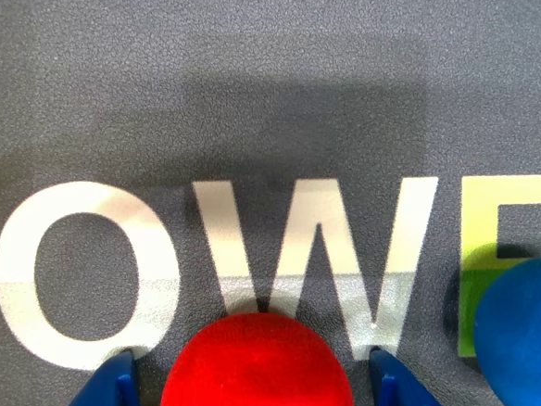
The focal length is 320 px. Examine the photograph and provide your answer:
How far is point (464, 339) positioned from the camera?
0.068 metres

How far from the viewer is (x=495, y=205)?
66 mm

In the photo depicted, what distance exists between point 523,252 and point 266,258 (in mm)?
54

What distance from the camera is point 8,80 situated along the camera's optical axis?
0.212 feet

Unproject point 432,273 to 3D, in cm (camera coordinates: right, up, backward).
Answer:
(3.4, -1.5, -6.7)

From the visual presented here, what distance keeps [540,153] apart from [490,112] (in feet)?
0.045

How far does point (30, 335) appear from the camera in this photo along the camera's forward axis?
68 millimetres

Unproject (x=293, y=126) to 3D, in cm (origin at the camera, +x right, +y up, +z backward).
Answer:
(0.5, 1.6, -6.5)

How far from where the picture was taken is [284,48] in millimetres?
64

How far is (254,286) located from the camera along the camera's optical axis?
6.7 cm

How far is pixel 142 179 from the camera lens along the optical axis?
0.216ft

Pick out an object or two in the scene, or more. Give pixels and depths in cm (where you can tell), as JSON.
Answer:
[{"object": "blue ball", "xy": [528, 331], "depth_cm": 4.9}, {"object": "red ball", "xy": [257, 367]}, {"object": "grey mat", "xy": [279, 85], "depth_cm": 6.5}]

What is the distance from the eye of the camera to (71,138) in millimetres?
65

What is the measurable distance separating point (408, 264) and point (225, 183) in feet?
0.136

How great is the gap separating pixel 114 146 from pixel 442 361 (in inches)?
3.21
